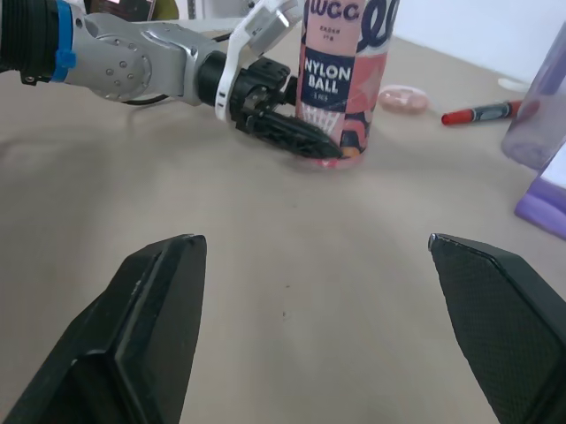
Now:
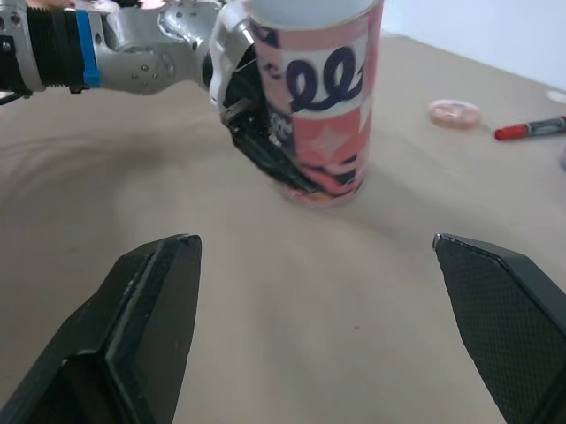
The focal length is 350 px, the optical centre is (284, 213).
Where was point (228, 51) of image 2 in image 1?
moved
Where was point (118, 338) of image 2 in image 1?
on the gripper
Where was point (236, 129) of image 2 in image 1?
moved
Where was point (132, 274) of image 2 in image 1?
on the gripper
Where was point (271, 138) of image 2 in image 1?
moved
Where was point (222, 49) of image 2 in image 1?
moved
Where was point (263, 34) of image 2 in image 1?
moved
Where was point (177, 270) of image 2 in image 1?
on the gripper
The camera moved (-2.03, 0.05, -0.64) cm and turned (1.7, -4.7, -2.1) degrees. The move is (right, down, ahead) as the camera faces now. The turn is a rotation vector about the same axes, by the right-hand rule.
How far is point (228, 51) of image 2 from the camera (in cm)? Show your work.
Same point in image 1: it moved, so can't triangulate
Estimated depth ≈ 22.9 cm
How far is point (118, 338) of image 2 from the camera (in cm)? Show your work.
Same point in image 1: it moves with the camera, so can't triangulate
Estimated depth ≈ 5.5 cm
